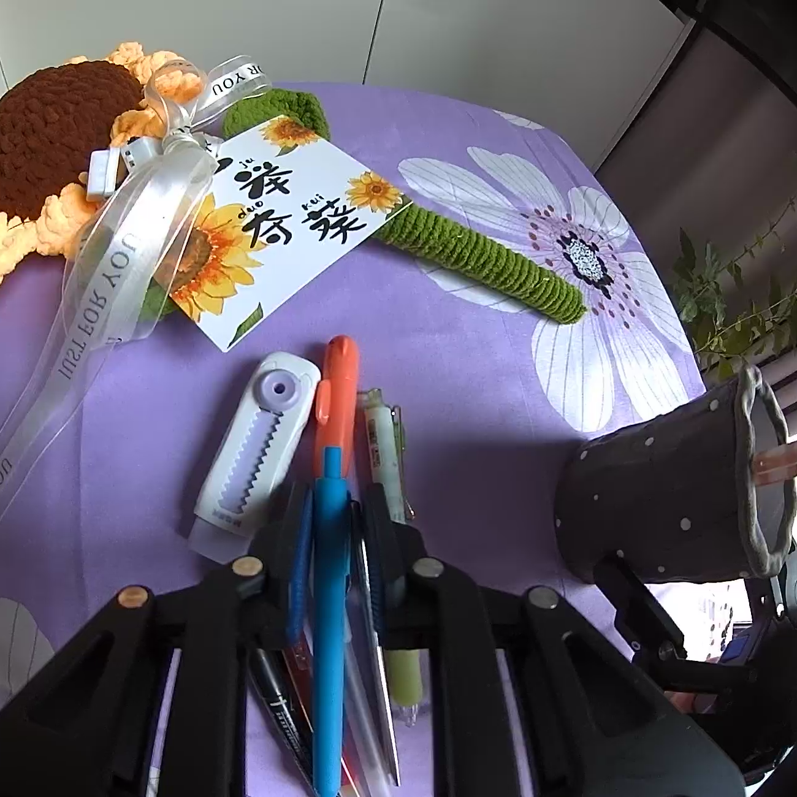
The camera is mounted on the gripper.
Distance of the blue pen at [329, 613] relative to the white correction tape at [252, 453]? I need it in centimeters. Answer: ~5.7 centimeters.
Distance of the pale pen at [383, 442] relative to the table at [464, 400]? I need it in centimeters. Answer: ~4.5 centimeters.
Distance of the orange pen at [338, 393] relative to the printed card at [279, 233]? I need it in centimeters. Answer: ~6.8 centimeters.
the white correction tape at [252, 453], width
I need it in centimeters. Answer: ~2.4 centimeters.
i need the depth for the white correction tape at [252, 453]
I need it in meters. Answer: ~0.122 meters.
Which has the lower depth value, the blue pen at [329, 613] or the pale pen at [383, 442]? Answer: The blue pen.
